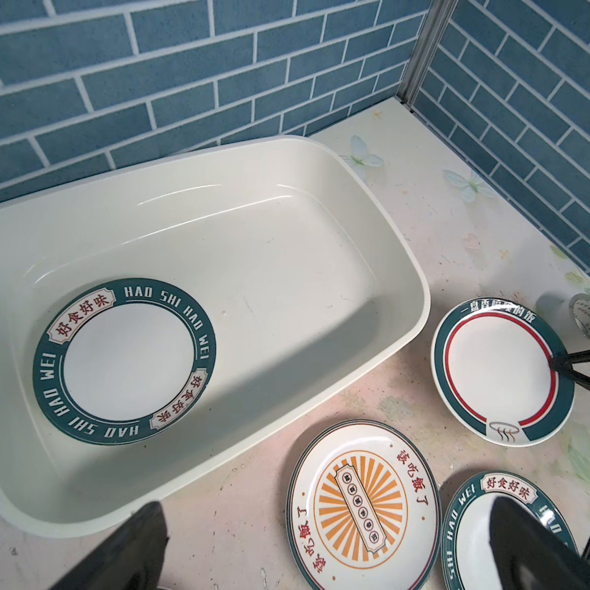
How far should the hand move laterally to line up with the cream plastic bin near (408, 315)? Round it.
Roughly 11 cm to the right for the cream plastic bin near (408, 315).

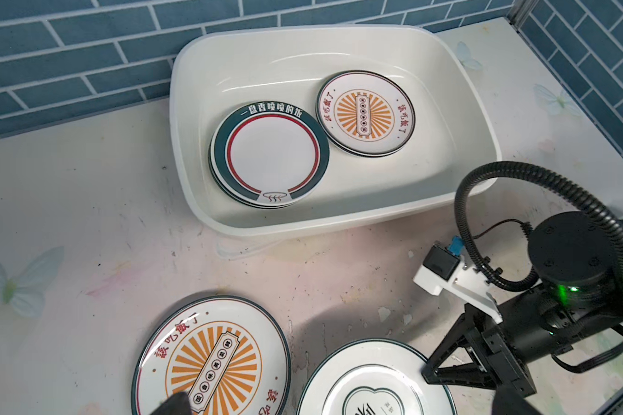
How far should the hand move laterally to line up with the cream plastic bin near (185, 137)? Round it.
Roughly 21 cm to the left for the cream plastic bin near (185, 137).

